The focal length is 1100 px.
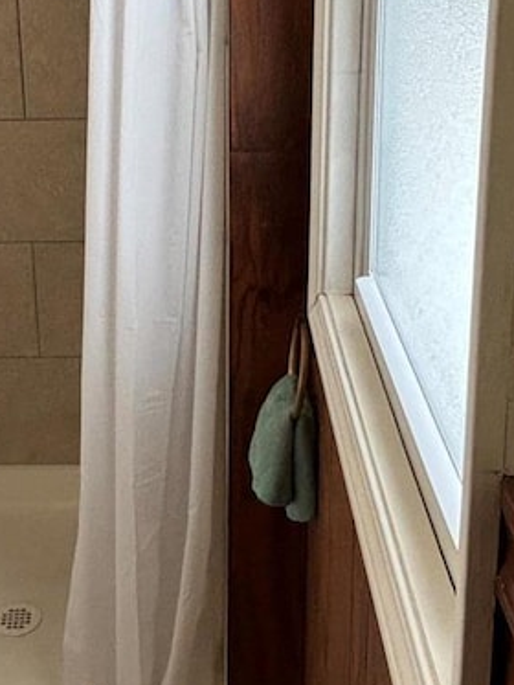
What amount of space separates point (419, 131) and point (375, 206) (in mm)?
213

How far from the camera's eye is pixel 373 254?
136 centimetres

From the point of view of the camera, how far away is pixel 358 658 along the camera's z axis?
4.20ft

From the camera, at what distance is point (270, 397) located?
157cm

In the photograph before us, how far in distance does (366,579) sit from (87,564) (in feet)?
3.18

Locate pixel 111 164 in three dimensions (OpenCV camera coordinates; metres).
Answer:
(-0.23, -0.28, 1.74)

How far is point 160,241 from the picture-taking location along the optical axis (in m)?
1.78

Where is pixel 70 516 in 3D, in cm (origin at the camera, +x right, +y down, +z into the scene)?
(-47, 43, 282)

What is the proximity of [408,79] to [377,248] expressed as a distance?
0.82 ft

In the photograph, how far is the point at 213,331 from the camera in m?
1.80

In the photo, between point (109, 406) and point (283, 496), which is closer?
point (283, 496)

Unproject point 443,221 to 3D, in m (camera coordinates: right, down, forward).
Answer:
(0.17, -0.11, 1.01)

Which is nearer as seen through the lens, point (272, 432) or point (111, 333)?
point (272, 432)

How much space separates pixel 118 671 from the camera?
2076 millimetres

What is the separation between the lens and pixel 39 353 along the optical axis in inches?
108

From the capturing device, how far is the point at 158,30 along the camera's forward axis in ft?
5.45

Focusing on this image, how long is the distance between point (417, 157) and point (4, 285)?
5.66 ft

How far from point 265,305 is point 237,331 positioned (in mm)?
60

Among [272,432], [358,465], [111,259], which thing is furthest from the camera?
[111,259]

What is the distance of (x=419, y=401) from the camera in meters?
1.09

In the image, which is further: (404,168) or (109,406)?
(109,406)

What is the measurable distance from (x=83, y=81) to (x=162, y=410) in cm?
96

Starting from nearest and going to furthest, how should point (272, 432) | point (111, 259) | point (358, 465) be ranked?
point (358, 465) → point (272, 432) → point (111, 259)
